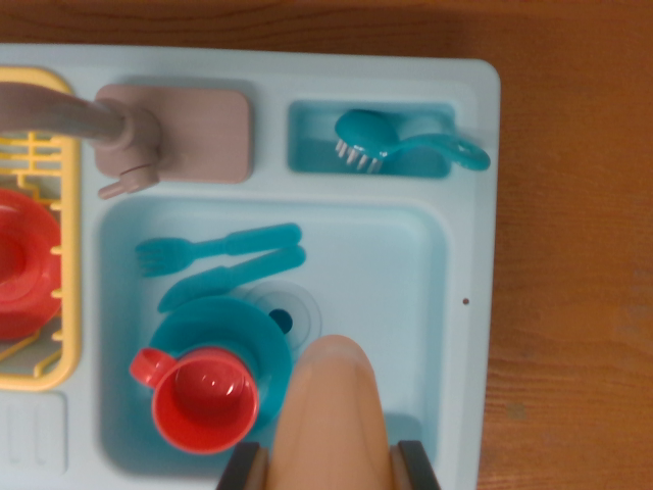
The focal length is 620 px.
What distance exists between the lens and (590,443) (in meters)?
0.460

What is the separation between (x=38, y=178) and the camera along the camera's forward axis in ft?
1.345

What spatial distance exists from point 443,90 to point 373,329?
0.539ft

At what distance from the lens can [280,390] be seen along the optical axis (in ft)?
1.350

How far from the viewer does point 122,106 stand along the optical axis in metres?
0.294

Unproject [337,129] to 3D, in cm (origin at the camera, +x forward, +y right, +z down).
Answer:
(35.9, 0.4, -7.1)

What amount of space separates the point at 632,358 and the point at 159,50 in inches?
14.85

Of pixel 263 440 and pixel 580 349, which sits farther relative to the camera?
pixel 580 349

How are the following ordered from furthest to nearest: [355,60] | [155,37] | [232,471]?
[155,37]
[355,60]
[232,471]

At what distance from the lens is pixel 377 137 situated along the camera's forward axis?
35.3cm

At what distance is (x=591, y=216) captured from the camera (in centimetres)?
44.0

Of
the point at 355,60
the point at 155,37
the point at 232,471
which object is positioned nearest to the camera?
the point at 232,471

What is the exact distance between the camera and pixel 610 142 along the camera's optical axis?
43.3 centimetres

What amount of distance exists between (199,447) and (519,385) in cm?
23.3

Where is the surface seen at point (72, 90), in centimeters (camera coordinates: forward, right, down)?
(34.6, -14.2, -8.9)

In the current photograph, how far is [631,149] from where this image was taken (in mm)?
433

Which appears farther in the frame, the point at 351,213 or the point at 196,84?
the point at 351,213

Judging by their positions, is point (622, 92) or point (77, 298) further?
point (622, 92)

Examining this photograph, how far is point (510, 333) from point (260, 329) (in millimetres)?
181

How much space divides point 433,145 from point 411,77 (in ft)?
0.135

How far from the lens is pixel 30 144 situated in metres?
0.390

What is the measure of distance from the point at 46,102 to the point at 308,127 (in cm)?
17.8

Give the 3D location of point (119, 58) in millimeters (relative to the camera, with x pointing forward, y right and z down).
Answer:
(342, -115, -105)
